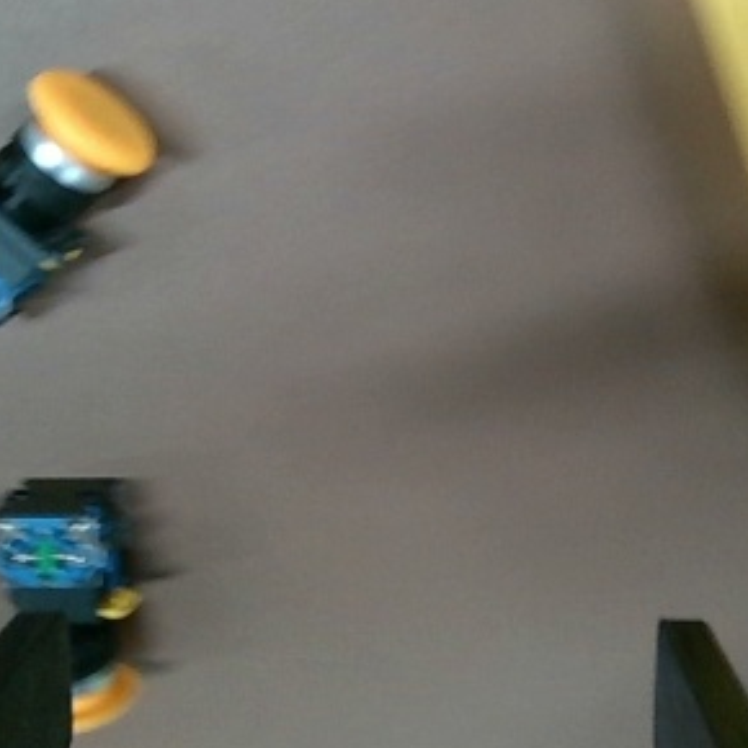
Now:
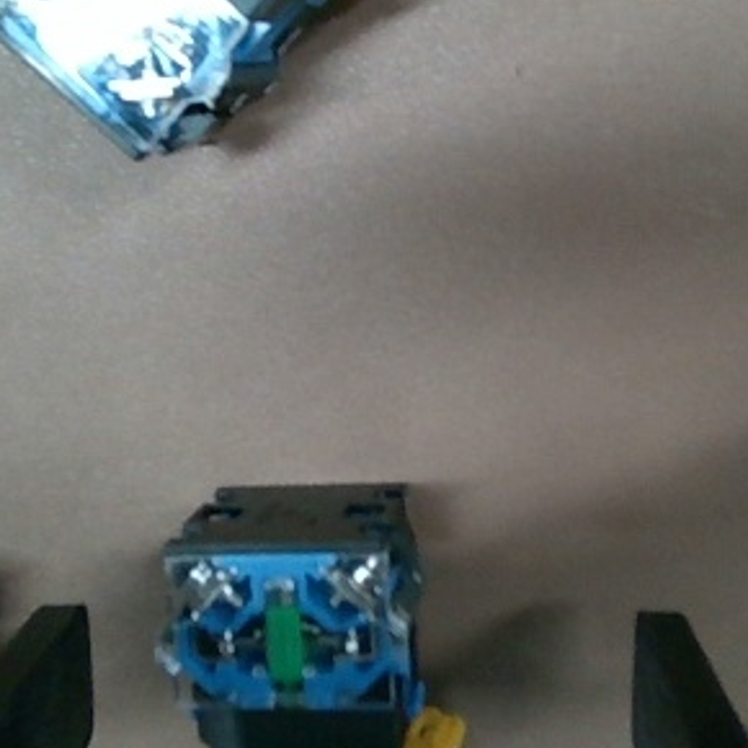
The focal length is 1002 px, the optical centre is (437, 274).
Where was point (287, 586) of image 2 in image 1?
[47, 532]
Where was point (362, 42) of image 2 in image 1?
[87, 268]
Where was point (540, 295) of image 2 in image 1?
[180, 390]
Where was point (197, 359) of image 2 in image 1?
[11, 416]
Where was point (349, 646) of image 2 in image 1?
[77, 559]
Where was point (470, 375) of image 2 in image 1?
[148, 427]
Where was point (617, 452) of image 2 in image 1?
[222, 466]
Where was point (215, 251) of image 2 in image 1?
[18, 364]
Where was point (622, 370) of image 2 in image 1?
[222, 427]
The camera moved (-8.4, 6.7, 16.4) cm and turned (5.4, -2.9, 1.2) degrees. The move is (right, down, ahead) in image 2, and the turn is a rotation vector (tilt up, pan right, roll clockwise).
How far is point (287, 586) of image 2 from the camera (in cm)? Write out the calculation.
Match in image 1: (47, 532)
Lens distortion: small
Without the rotation = (47, 532) rotated by (-5.4, 2.9, -1.2) degrees = (100, 638)
Parallax in x = 100 - 287 = -187 px
Pixels from centre = 100 - 437 = -337 px
Depth = (focal length × move right - pixels from centre × move ahead) / parallax = (1002 × (-8.4) - (-337) × 16.4) / (-187) = (-8416.8 - (-5526.8)) / (-187) = -2890 / (-187) = 15.5 cm
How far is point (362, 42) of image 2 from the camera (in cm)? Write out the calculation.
Match in image 1: (87, 268)
Lens distortion: small
Without the rotation = (87, 268) rotated by (-5.4, 2.9, -1.2) degrees = (143, 369)
Parallax in y = 369 - 42 = 327 px
Pixels from centre = 369 - 274 = 95 px
Depth = (focal length × move down - pixels from centre × move ahead) / parallax = (1002 × 6.7 - 95 × 16.4) / 327 = (6713.4 - 1558) / 327 = 5155.4 / 327 = 15.8 cm
